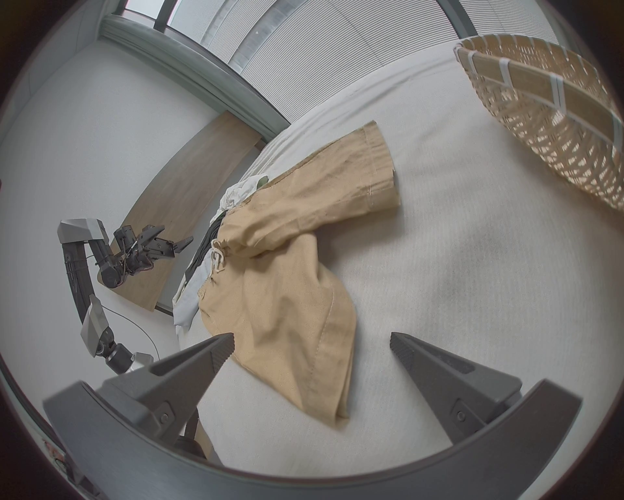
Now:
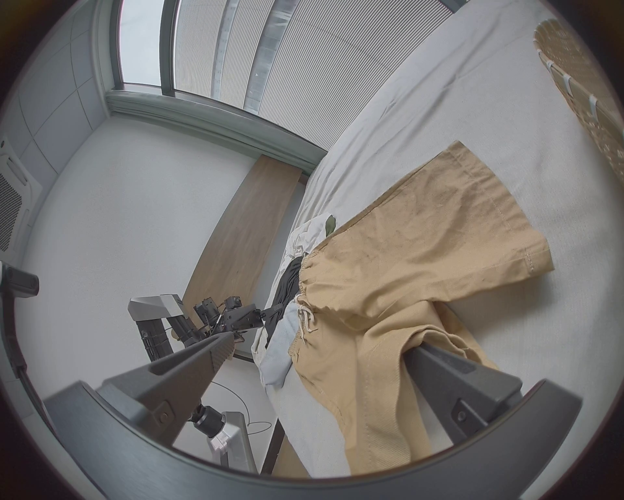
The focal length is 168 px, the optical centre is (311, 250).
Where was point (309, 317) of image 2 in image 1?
[220, 259]
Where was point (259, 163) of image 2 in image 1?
[221, 118]
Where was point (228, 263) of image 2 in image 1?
[163, 211]
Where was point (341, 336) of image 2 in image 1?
[238, 271]
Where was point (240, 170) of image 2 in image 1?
[200, 121]
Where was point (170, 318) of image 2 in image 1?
[91, 241]
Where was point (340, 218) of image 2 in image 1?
[272, 178]
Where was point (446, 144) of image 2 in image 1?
[365, 123]
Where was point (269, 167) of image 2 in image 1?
[230, 124]
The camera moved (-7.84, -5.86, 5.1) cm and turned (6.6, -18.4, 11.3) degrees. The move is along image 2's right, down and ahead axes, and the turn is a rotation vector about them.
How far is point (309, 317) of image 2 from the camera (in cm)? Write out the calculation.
Same point in image 1: (220, 259)
Lens distortion: too large to triangulate
Depth by eye ≈ 39.8 cm
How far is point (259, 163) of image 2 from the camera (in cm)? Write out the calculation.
Same point in image 1: (221, 118)
Lens distortion: too large to triangulate
Depth by eye ≈ 127.9 cm
